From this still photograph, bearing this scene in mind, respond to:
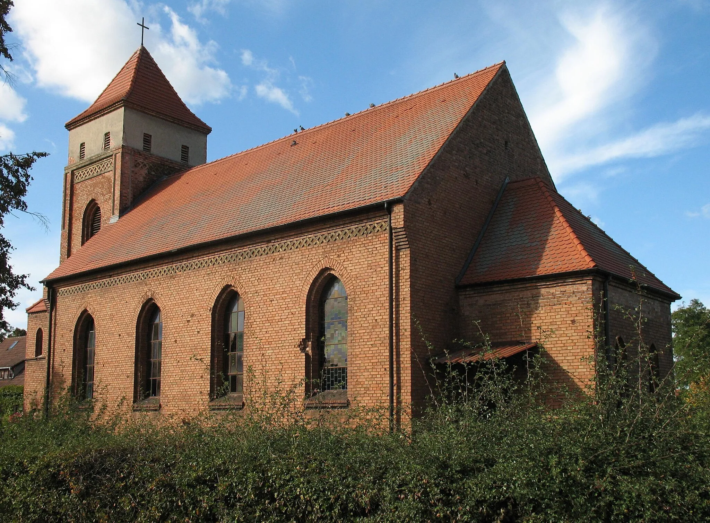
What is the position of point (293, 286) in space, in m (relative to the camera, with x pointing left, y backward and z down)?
(1.42, -15.97, 0.58)

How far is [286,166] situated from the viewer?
20016 millimetres

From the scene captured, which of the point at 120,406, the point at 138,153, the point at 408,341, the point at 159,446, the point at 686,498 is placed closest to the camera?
the point at 686,498

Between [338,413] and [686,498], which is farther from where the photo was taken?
[338,413]

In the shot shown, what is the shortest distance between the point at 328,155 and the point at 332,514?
495 inches

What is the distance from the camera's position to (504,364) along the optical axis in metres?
10.3

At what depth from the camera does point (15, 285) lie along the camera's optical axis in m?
21.6

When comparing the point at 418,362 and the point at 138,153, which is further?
the point at 138,153

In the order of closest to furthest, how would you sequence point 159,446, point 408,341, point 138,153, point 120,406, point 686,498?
point 686,498 < point 159,446 < point 408,341 < point 120,406 < point 138,153

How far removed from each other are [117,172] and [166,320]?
8529mm

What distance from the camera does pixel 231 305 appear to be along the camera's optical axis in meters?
17.8

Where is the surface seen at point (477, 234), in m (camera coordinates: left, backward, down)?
(-2.91, -16.36, -0.63)

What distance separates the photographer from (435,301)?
1470 centimetres

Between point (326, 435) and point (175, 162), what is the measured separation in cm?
1987

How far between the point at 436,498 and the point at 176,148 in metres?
22.7

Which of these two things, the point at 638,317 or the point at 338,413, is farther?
the point at 638,317

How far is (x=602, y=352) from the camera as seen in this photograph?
956 cm

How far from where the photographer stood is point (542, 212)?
15.7 meters

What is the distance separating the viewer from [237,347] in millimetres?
17469

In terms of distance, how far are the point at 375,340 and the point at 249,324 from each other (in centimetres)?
400

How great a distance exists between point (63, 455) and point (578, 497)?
768cm

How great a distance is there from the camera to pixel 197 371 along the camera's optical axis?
17859 millimetres

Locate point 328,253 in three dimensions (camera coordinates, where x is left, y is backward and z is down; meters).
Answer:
(0.58, -15.37, -0.18)
